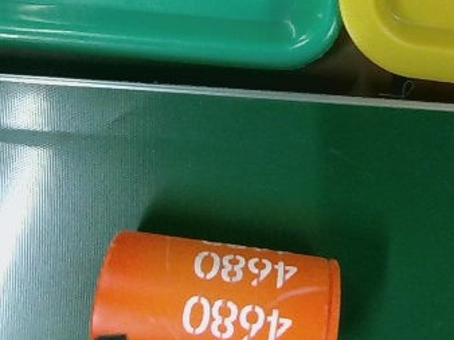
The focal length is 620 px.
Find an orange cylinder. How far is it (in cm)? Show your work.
Position in the image: (210, 311)
Endpoints: (97, 294), (337, 328)
Size in pixels = sqrt((337 - 97)**2 + (328 - 294)**2) = 242 px
True size ~ 7.9 cm
Distance = focal length * true size / size in pixels = 620 * 7.9 / 242 = 20.2 cm
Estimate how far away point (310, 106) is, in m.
0.230
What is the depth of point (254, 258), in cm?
21.3
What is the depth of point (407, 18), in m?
0.291
